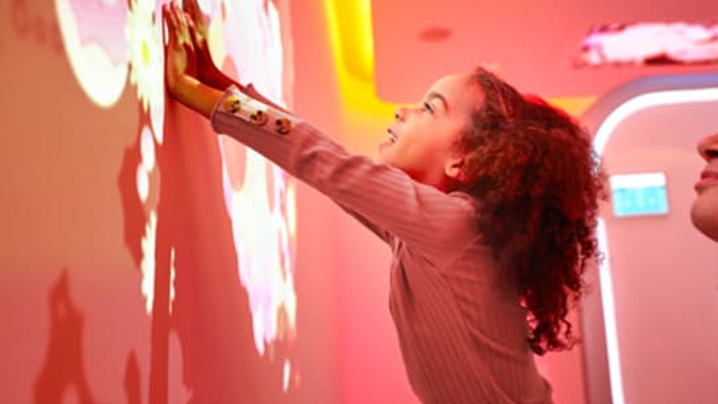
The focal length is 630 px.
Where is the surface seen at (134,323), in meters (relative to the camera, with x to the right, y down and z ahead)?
(-0.21, 0.11, 0.60)

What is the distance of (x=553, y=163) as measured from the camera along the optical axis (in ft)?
3.77

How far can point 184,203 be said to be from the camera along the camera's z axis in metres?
0.81

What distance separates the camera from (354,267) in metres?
3.85

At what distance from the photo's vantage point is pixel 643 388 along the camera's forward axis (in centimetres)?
323

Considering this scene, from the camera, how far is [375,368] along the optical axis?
3.73 meters

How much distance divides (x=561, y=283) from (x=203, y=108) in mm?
759

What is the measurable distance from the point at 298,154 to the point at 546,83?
270 centimetres

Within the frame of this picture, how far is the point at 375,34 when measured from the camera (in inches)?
107

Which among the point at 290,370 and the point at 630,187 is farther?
the point at 630,187

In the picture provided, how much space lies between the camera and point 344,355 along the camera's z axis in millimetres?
3685

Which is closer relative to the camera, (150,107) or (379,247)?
(150,107)

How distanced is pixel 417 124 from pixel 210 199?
0.48m

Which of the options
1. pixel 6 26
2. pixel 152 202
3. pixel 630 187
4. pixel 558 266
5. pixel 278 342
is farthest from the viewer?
pixel 630 187

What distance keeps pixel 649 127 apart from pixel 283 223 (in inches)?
104

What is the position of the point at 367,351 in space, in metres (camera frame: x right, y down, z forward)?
(0.05, 0.89, 3.75)

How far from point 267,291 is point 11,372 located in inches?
37.6

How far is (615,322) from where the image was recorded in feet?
10.9

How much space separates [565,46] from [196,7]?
231 cm

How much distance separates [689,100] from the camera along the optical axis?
11.5 ft

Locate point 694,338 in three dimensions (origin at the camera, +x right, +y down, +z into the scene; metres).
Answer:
(1.80, 0.73, 3.28)

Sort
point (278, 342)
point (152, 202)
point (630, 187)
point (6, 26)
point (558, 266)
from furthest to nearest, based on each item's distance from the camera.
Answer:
point (630, 187) → point (278, 342) → point (558, 266) → point (152, 202) → point (6, 26)

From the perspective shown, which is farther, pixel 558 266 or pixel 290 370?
pixel 290 370
